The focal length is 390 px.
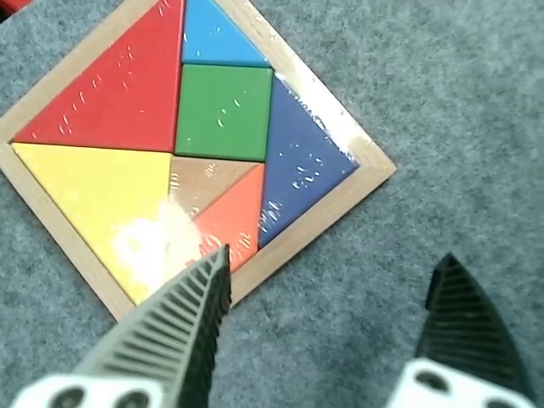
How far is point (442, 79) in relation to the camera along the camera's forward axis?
0.178 meters

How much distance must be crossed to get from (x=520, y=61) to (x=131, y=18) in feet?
0.604

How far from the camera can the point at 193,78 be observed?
0.627 feet

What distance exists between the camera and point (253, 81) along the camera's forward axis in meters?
0.188

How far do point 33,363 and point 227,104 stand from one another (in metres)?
0.170

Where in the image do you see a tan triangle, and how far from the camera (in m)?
(205, 180), 0.190 m

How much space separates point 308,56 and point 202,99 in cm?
5.5

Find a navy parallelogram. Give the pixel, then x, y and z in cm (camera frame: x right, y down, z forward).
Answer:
(302, 162), at (1.8, -1.9, 18.6)

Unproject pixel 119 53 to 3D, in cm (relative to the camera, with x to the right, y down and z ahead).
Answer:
(-7.3, -7.5, 19.6)

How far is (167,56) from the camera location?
0.193 m

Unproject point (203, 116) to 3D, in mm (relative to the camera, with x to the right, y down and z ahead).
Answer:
(-30, -42, 191)

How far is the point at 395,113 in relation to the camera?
18.4 cm

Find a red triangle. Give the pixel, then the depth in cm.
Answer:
(111,85), 19.6 cm

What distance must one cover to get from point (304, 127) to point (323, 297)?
0.270 ft

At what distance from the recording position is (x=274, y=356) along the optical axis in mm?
192

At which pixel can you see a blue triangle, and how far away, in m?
(217, 38), 0.189 m

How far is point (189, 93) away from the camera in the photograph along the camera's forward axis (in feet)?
0.629

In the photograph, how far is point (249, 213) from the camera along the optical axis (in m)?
0.189
